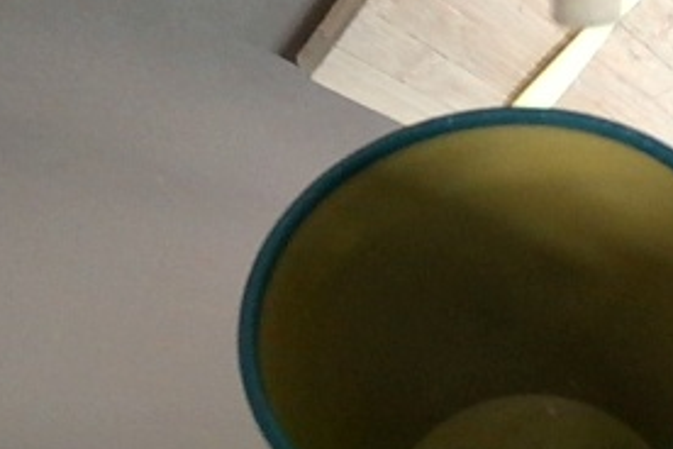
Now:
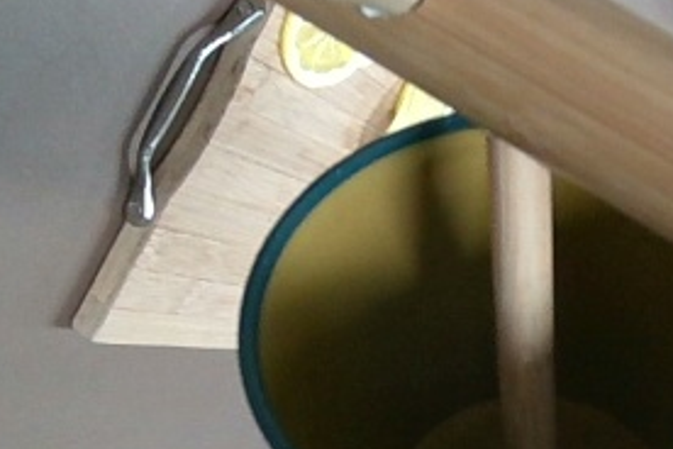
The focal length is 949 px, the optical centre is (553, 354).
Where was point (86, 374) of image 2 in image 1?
[302, 120]
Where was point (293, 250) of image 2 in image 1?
moved
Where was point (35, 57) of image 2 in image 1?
out of view
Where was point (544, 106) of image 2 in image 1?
out of view
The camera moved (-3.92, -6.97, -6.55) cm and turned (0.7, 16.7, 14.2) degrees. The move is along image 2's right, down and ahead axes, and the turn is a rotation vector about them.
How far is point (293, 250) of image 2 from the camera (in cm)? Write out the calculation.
In image 1: it moved, so can't triangulate
Estimated depth: about 14.8 cm
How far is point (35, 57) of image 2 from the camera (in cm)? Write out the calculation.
In image 1: out of view, so can't triangulate
Estimated depth: about 35.5 cm
